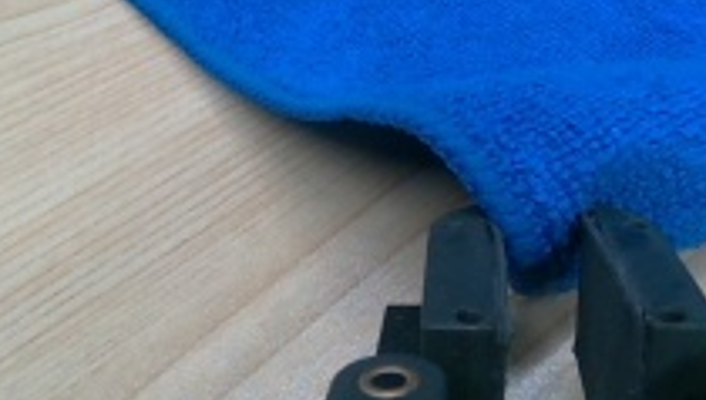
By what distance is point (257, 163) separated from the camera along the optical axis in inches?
5.65

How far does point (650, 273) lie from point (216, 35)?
107 mm

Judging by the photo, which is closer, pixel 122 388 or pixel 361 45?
pixel 122 388

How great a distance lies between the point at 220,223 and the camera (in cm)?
13.7

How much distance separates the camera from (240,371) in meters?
0.122

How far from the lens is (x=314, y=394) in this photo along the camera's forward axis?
0.118 metres

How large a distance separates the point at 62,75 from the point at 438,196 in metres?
0.084

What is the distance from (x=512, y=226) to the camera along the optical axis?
0.097 m

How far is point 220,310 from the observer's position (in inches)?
5.04

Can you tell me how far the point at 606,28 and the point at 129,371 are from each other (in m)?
0.108

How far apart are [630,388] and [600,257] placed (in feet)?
0.056

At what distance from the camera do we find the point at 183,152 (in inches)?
5.79

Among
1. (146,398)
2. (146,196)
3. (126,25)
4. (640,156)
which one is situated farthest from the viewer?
(126,25)

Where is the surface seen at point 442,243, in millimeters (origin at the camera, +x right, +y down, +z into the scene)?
(11, 6, 91)

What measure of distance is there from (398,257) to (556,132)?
4.0 cm

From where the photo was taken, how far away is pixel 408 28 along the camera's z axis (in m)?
0.148

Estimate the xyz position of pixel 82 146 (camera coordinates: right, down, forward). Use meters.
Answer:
(-0.052, -0.010, 0.151)

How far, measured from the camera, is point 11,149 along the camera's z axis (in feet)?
0.501

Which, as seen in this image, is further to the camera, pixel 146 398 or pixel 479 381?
pixel 146 398

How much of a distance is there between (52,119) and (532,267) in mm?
104

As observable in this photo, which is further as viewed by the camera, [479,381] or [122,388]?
[122,388]

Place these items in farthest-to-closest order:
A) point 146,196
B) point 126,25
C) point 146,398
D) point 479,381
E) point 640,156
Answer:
point 126,25 > point 146,196 > point 146,398 > point 640,156 > point 479,381

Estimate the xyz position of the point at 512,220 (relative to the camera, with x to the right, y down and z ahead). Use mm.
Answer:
(22, 3, 97)
